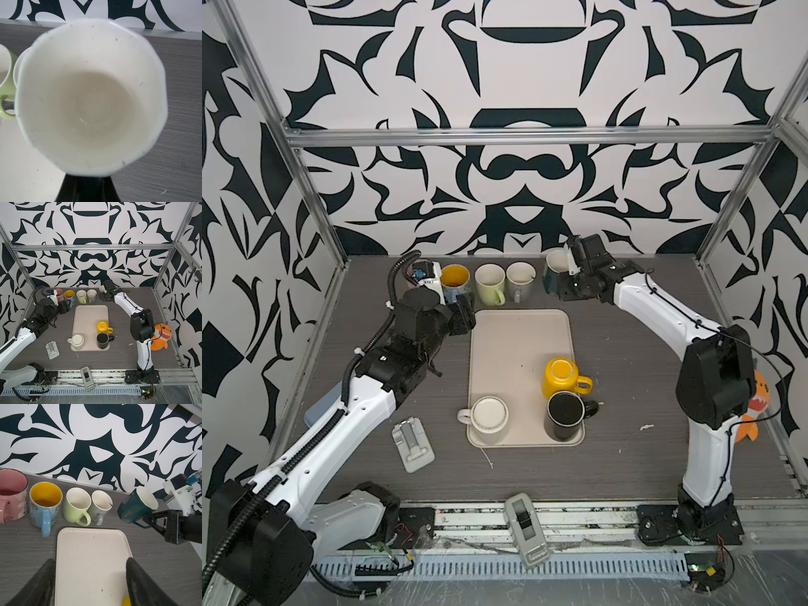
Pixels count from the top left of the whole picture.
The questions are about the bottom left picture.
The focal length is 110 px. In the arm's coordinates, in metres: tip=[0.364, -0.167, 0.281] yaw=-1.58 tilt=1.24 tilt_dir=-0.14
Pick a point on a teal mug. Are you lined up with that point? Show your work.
Teal mug: pixel (136, 505)
Where the gripper would land if lowered straight down: (48, 597)
Gap right in the image ≈ 0.185 m
Gap up in the image ≈ 0.187 m
Image right, in the arm's axes = (cos(yaw), sin(yaw)) = (cos(-1.58), sin(-1.58)) = (-0.009, -1.000)
Image up, in the arm's axes = (-sin(yaw), cos(yaw)) = (1.000, -0.009)
Move = gap right · image right + gap up · image up = 0.185 · (-0.009, -1.000) + 0.187 · (1.000, -0.009) = (0.185, -0.187) m
New position = tip + move = (0.364, -0.167) + (0.185, -0.187) = (0.549, -0.354) m
Distance to move = √(0.185² + (-0.187)²) = 0.263 m
Lined up (within 0.02 m)? 0.263 ≥ 0.02, so no
